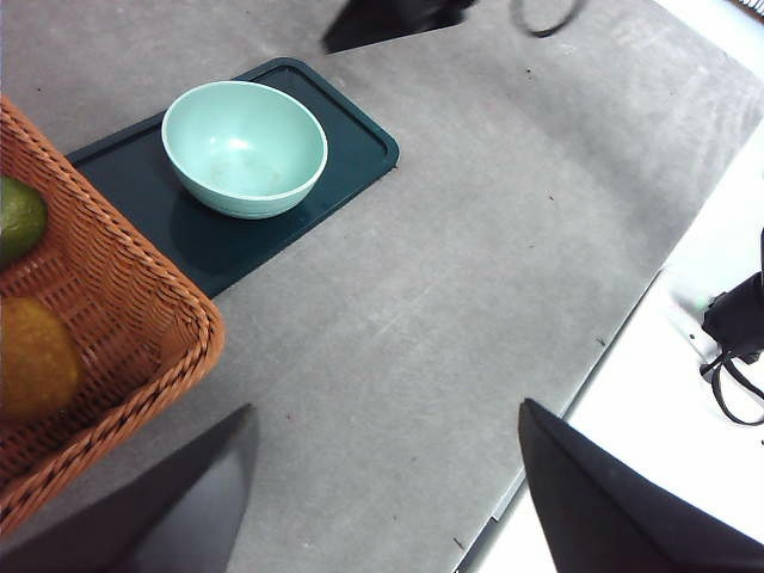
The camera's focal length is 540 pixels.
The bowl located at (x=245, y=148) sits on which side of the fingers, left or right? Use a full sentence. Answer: Horizontally, the bowl located at (x=245, y=148) is offset from the gripper to the left.
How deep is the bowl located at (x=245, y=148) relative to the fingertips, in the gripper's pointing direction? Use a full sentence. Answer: The bowl located at (x=245, y=148) lies ahead of the gripper tips, along the gripper axis, by 37.8 centimetres.
